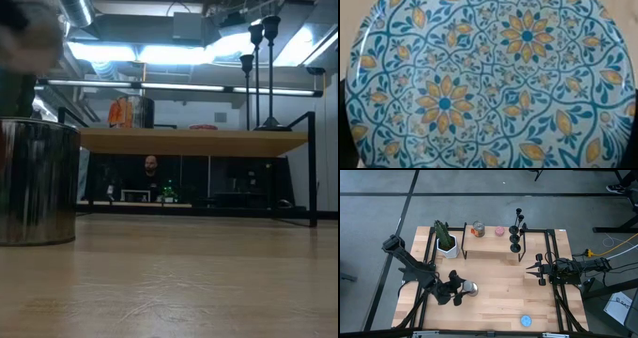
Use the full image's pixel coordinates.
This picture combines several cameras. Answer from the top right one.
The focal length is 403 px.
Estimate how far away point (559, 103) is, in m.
0.08
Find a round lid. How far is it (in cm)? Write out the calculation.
Location: (492, 90)
Endpoints: (345, 93), (635, 93)
Size in pixels = 635 − 345 = 290 px
True size ≈ 6.0 cm
Distance from the camera = focal length × true size / size in pixels = 403 × 6.0 / 290 = 8.3 cm
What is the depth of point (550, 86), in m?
0.08
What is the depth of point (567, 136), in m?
0.08
